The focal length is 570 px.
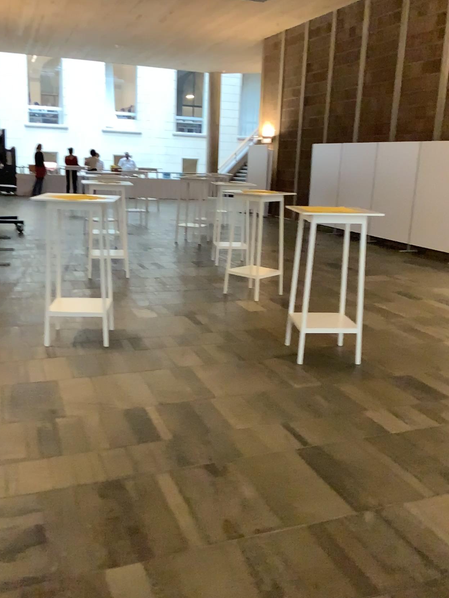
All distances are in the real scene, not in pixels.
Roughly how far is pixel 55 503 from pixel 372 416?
1.97 m

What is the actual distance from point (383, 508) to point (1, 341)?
3.31m

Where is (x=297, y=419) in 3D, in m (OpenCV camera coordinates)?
(0.44, 0.73, 3.48)

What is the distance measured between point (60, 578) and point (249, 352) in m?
2.70

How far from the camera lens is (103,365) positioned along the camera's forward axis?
13.9 feet

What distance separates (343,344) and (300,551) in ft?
8.98

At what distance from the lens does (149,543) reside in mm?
2331

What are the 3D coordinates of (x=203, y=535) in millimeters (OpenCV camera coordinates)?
(-88, 983, 2390)

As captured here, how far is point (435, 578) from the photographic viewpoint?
7.17 ft

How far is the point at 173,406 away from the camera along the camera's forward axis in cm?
360

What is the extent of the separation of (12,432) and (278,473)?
58.5 inches

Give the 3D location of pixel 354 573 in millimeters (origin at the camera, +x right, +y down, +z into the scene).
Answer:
(496, 1048, 2196)

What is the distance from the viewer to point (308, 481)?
2.81 metres

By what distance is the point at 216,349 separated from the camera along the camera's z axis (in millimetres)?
4654

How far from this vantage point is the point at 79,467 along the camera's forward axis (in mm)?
2861

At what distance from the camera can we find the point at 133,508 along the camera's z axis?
255 centimetres

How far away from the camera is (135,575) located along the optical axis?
215 centimetres
